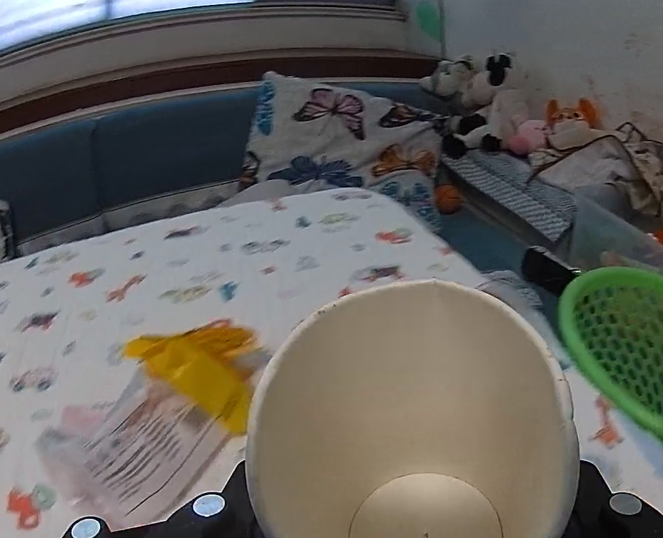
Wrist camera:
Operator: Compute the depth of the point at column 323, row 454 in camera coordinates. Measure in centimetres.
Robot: 10.3
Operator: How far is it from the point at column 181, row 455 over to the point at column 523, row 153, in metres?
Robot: 1.217
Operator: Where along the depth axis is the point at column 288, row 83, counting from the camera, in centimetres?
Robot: 118.0
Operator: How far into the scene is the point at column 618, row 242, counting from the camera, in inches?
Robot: 29.6
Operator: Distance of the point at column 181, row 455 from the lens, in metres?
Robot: 0.240
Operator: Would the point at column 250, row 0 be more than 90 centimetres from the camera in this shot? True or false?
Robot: True.
